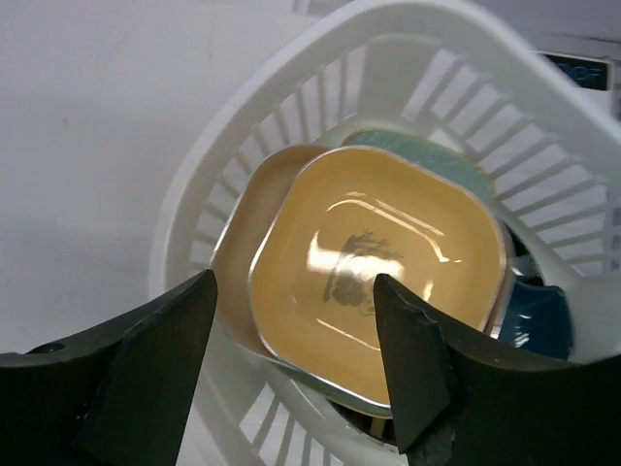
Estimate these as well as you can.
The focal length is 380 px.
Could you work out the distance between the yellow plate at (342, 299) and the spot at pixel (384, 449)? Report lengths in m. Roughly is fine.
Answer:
Estimated: 0.20 metres.
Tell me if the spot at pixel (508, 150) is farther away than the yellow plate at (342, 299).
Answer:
Yes
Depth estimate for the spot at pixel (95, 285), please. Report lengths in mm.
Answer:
It's roughly 389 millimetres from the lens.
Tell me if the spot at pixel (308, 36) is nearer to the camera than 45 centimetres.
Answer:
Yes
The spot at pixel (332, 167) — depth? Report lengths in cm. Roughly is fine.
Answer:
It's about 25 centimetres away.
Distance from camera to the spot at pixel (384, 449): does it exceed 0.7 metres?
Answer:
No
